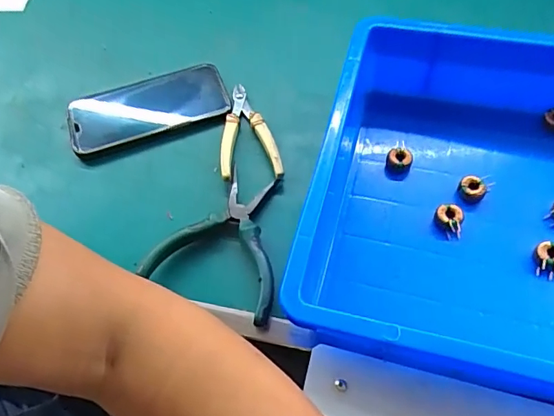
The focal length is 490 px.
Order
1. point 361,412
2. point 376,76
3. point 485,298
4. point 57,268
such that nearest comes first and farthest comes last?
1. point 57,268
2. point 361,412
3. point 485,298
4. point 376,76

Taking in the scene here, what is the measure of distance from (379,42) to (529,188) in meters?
0.183

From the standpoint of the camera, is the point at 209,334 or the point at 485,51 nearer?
the point at 209,334

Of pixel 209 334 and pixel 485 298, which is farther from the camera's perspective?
pixel 485 298

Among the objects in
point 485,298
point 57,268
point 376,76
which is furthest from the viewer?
point 376,76

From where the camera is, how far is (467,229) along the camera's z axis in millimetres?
410

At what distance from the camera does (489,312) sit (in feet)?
1.236

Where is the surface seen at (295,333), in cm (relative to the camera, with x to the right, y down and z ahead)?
(1.4, 9.7, 37.7)

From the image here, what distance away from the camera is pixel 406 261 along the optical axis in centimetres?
40.1

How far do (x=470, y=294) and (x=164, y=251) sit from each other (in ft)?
0.824

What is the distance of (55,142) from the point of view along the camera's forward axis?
0.480 metres

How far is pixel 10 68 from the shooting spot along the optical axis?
0.553 metres

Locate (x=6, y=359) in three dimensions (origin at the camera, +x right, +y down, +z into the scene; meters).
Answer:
(-0.138, 0.077, 0.242)

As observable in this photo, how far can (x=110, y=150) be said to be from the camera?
470mm

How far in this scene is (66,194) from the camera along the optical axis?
0.461 m

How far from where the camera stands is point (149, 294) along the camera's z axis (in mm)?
289

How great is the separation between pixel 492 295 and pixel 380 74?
0.748 ft

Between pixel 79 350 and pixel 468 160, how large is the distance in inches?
13.77

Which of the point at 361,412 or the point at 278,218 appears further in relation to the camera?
the point at 278,218

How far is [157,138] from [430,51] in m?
0.272

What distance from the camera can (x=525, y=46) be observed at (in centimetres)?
41.8

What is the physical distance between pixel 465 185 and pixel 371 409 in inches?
8.28

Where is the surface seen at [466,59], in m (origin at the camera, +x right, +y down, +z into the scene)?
(0.170, -0.134, 0.442)
